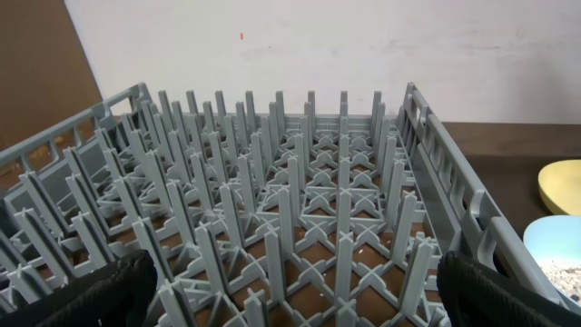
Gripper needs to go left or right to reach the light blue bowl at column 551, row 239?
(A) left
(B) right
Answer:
(B)
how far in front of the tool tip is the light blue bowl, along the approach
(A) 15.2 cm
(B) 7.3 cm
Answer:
(A)
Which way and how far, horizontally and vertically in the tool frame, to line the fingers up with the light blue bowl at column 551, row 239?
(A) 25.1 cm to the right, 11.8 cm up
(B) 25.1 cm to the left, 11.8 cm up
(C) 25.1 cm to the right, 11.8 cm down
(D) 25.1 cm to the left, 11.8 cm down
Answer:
(C)
